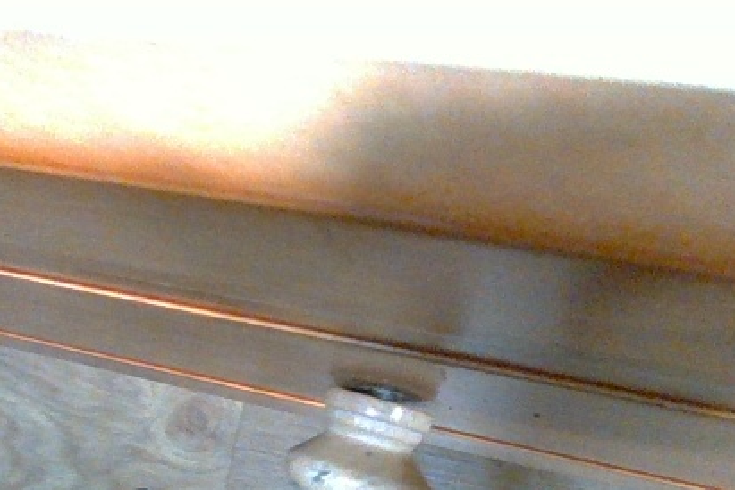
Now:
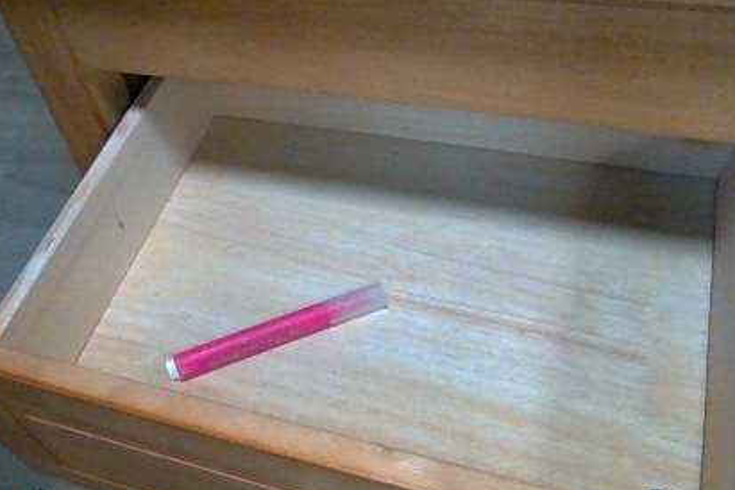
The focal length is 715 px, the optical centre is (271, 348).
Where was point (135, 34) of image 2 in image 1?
out of view
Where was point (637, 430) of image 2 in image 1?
out of view
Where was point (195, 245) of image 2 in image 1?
out of view
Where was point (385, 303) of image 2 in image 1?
out of view
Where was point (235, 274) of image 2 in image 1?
out of view
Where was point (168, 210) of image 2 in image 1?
out of view
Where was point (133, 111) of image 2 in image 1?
out of view
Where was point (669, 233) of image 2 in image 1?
out of view
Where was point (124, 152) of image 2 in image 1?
out of view
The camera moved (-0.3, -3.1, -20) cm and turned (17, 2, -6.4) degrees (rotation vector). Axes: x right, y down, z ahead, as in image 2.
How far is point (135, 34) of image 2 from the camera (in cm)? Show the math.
Same point in image 1: out of view, so can't triangulate
Depth ~ 36.3 cm
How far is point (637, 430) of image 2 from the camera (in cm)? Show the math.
Same point in image 1: out of view, so can't triangulate
Depth ~ 34.6 cm
